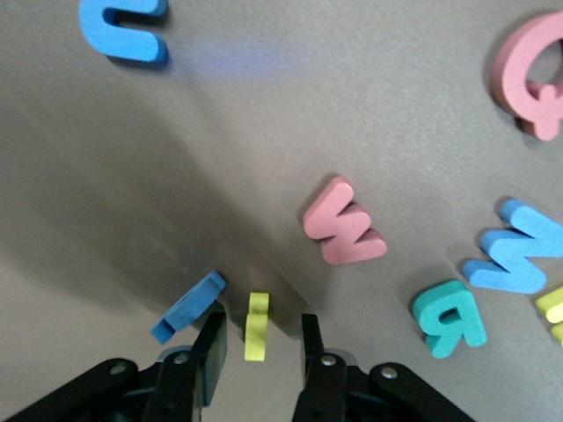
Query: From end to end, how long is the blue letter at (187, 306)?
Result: Measured along its longest side, the blue letter at (187, 306) is about 3.8 cm.
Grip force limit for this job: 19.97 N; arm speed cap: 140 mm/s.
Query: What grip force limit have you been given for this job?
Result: My grip force limit for this job is 19.97 N.
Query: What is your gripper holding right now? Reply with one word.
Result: Nothing.
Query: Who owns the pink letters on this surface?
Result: Can't tell from the photo.
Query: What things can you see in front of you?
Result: I can see pink, blue, teal and yellow letter-like pieces scattered on a grey surface, along with my black gripper fingers.
